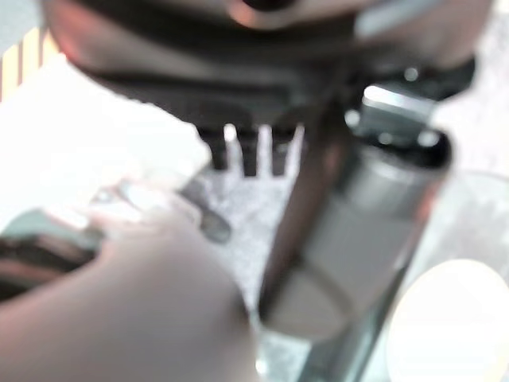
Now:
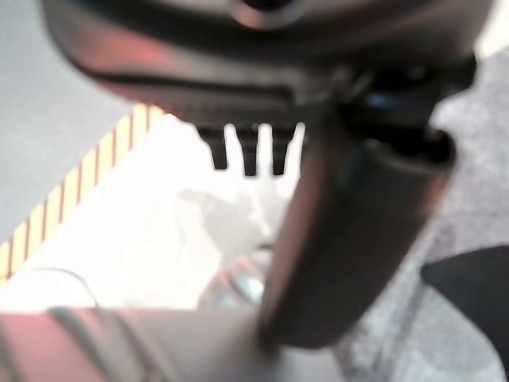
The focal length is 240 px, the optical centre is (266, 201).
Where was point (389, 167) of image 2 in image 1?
on the gripper
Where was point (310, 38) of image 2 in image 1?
on the gripper
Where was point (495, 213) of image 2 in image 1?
hidden
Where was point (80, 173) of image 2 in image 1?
out of view
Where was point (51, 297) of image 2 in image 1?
out of view
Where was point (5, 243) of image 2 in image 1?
out of view
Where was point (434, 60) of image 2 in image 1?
on the gripper
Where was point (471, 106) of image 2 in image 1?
hidden
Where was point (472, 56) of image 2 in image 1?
on the gripper
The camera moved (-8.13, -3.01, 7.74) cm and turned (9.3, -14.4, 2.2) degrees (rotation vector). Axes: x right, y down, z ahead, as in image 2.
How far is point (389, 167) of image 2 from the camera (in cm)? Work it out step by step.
Same point in image 1: it moves with the camera, so can't triangulate
Estimated depth ~ 5.0 cm
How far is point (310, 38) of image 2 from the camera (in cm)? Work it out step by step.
Same point in image 1: it moves with the camera, so can't triangulate
Estimated depth ~ 4.0 cm
